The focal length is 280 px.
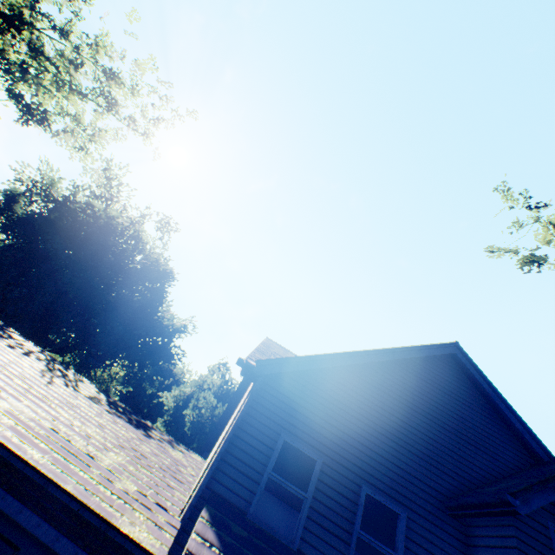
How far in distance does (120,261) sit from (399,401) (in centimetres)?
3515

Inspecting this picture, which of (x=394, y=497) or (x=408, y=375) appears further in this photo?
(x=408, y=375)

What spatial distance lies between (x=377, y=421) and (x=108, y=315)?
35.2 m

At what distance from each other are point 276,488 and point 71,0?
22810mm

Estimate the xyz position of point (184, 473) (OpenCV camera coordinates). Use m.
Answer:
(-2.37, 4.99, 7.05)

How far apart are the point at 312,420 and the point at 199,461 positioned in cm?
491

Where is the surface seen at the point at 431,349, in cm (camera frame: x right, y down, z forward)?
(481, 224, 868)

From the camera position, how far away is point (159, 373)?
66188 millimetres

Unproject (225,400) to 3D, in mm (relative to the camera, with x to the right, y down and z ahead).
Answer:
(-7745, 18420, 41656)

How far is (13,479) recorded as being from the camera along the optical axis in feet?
14.9

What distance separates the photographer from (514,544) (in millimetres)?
5066

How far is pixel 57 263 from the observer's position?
31.3m

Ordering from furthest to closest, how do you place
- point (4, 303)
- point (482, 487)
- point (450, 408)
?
point (4, 303) > point (450, 408) > point (482, 487)

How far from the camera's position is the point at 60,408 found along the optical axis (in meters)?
6.18

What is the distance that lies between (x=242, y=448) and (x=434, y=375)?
6277mm

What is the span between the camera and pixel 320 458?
6.04 metres

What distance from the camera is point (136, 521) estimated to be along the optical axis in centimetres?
395

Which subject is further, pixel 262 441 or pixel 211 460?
pixel 262 441

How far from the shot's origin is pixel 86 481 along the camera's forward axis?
4.12 meters

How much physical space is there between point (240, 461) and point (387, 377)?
15.3 feet

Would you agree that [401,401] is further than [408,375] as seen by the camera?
No

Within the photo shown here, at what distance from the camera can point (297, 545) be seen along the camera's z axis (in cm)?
498

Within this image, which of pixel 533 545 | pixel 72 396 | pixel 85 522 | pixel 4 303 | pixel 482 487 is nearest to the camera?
pixel 85 522
